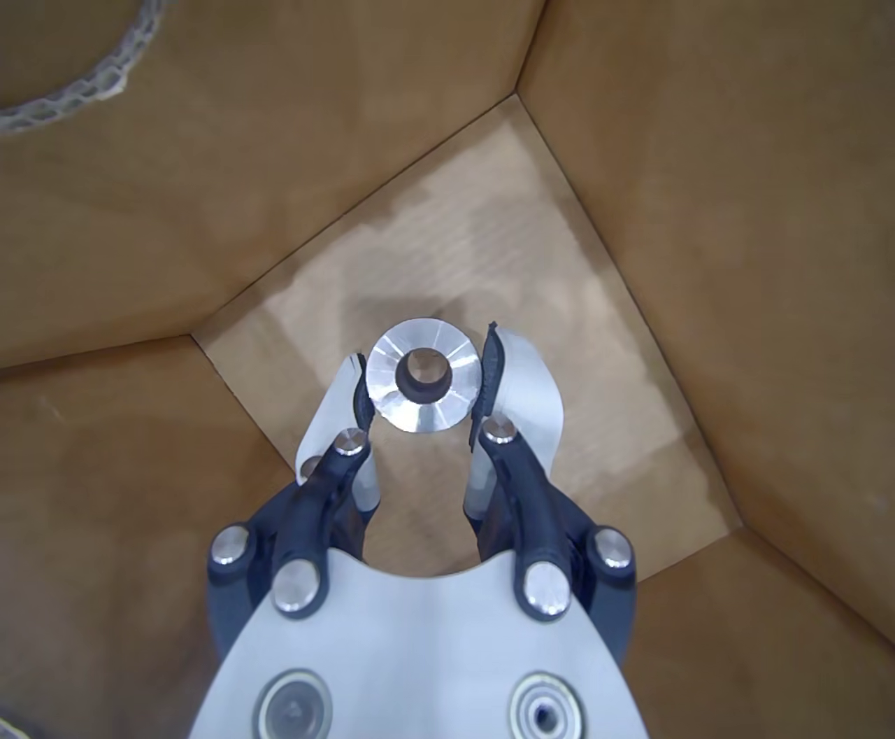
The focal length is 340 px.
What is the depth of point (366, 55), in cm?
8.3
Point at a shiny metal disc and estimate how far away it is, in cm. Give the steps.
Location: (424, 368)
Edge pixels: (366, 375), (481, 375)
Apparent size = 481 − 366 = 115 px
Physical size ≈ 3.8 cm
Distance from the camera = focal length × physical size / apparent size = 340 × 3.8 / 115 = 11.2 cm
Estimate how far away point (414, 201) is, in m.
0.17
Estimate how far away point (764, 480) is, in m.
0.15
